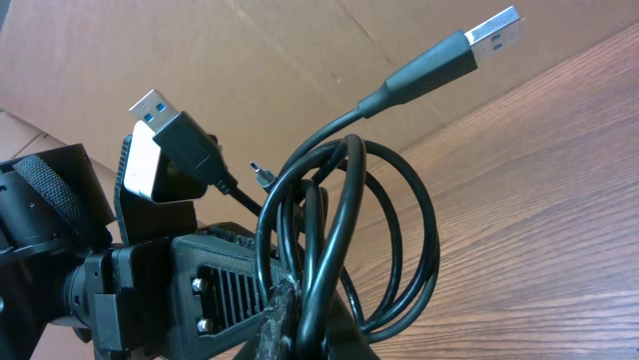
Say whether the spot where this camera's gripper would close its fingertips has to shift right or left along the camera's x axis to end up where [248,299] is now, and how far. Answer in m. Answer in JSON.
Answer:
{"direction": "left", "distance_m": 0.033}

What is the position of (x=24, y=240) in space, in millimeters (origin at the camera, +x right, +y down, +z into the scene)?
(-170, 36, 187)

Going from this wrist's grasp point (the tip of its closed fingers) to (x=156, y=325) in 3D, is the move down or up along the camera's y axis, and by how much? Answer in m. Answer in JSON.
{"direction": "down", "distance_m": 0.039}

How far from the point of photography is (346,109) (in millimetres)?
676

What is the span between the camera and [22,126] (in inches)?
34.88

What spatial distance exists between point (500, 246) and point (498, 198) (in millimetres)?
79

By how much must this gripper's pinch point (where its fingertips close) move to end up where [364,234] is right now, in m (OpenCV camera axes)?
(0.100, 0.081, 0.575)

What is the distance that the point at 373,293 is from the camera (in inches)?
22.35

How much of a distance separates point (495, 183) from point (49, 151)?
1.782 feet

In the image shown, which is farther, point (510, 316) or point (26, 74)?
point (26, 74)

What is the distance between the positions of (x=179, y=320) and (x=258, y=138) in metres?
0.638

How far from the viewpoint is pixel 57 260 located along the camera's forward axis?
0.671ft

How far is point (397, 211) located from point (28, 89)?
91.0 cm

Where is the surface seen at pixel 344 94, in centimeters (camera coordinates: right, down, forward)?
(5.7, -16.8, 65.1)

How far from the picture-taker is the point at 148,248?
0.517 ft

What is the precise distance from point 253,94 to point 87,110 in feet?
1.470

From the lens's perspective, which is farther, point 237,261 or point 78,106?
point 78,106

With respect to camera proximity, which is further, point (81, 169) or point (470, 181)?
point (470, 181)

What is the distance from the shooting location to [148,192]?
17.1 centimetres

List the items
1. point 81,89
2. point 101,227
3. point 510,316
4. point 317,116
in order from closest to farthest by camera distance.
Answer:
1. point 101,227
2. point 510,316
3. point 317,116
4. point 81,89

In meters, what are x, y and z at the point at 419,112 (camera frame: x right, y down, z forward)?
(0.209, -0.134, 0.656)

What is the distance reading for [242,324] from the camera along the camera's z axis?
0.157 m

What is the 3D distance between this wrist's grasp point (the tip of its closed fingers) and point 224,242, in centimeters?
9.2

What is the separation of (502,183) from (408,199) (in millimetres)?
174

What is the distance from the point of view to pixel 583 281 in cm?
35.8

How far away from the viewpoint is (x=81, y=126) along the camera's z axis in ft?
2.765

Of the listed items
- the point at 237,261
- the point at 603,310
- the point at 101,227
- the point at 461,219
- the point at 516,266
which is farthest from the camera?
the point at 461,219
